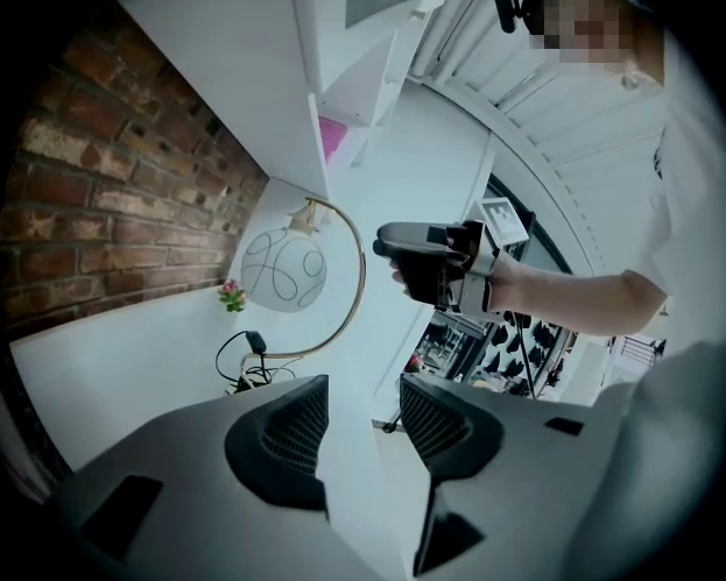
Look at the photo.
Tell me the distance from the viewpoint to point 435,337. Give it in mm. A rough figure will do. approximately 1597 mm
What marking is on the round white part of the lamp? Dark looping, curvy lines
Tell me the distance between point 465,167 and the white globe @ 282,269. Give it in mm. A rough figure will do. approximately 1481 mm
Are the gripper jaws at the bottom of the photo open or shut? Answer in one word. Open
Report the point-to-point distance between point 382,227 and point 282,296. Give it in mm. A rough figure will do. approximately 154 mm
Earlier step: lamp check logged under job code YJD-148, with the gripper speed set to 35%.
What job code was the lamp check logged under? The lamp check was logged under job code YJD-148.
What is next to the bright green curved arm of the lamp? The lamp's curved arm isn't green; it is gold-coloured.
